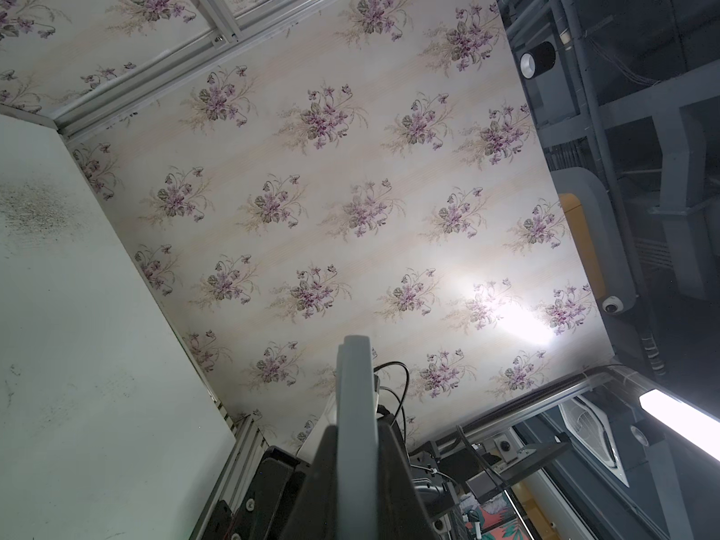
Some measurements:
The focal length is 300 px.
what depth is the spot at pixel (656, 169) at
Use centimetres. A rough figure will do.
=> about 208 centimetres
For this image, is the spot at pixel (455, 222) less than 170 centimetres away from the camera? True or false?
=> true
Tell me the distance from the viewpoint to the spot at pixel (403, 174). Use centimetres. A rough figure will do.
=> about 72 centimetres
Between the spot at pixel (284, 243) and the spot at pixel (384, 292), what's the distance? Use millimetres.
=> about 273 millimetres
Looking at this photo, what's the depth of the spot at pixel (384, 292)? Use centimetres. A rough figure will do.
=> about 77 centimetres
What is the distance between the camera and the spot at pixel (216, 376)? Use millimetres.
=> about 774 millimetres
